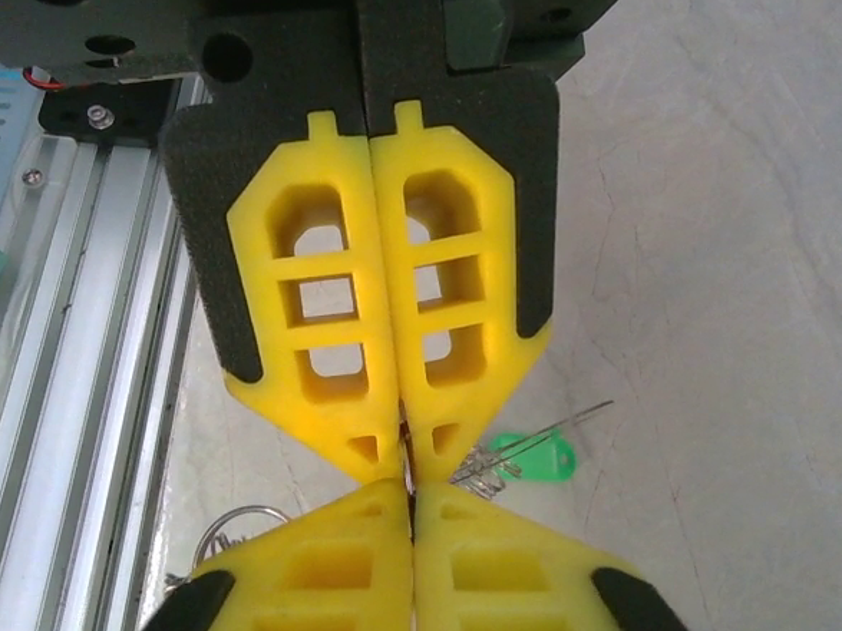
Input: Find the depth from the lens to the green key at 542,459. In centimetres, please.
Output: 28.5 cm
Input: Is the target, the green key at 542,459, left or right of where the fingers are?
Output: Right
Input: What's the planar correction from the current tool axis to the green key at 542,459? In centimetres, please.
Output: Right 6.8 cm and down 12.6 cm
